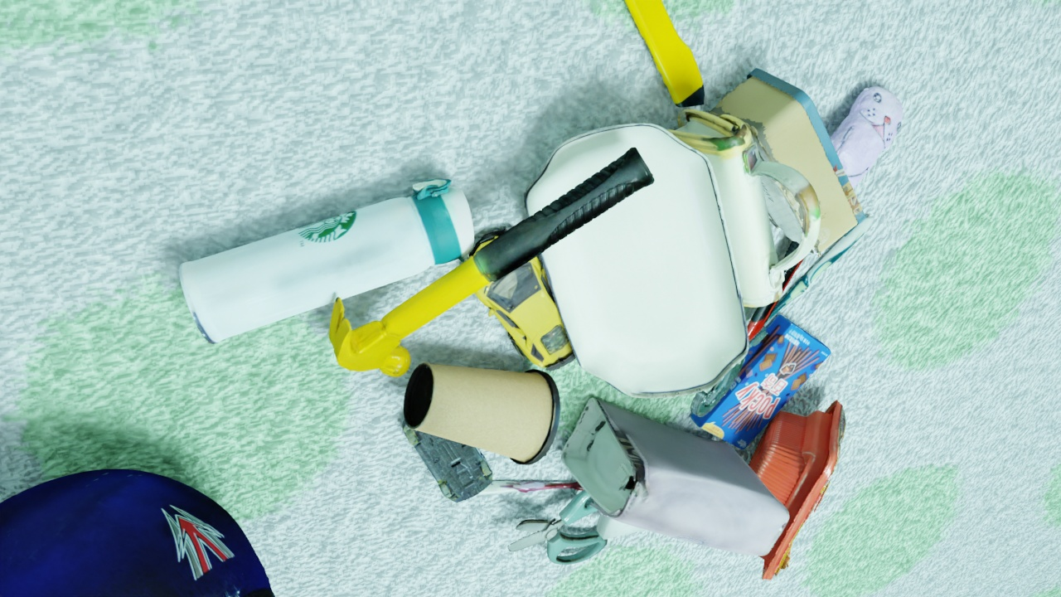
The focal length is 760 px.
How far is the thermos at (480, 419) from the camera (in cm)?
71.1
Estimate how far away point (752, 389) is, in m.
0.857
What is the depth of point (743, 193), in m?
0.610
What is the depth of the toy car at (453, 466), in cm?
76.2
